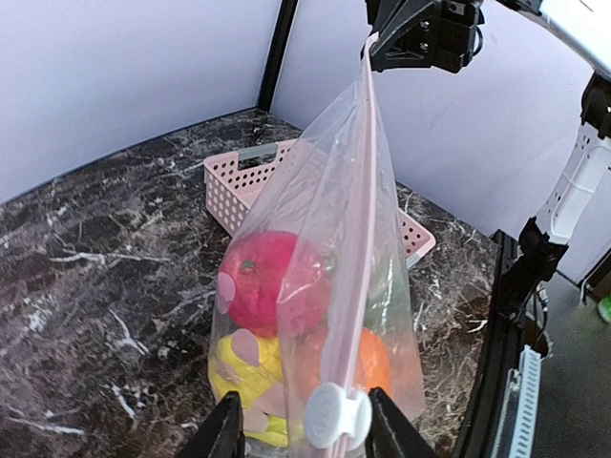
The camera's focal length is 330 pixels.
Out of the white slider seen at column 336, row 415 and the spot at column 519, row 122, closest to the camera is the white slider seen at column 336, row 415.
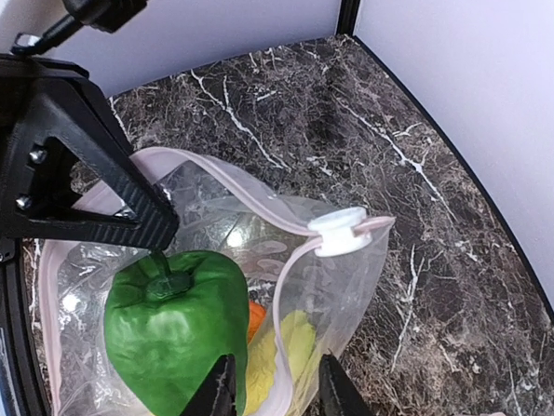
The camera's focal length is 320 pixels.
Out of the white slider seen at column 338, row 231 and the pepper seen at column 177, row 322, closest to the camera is the white slider.
